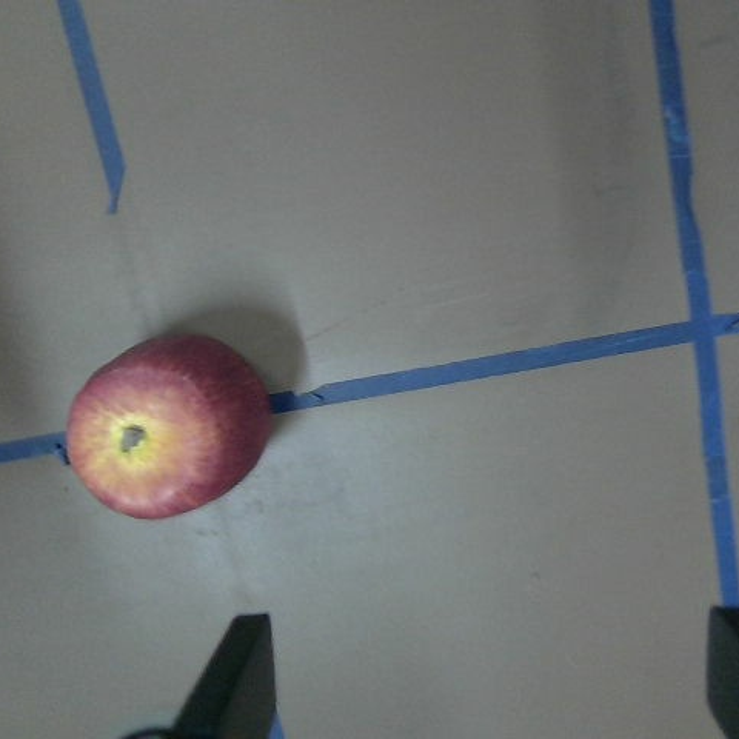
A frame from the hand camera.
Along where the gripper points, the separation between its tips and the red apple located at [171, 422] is 0.127 m.
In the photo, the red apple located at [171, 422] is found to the left of the gripper.
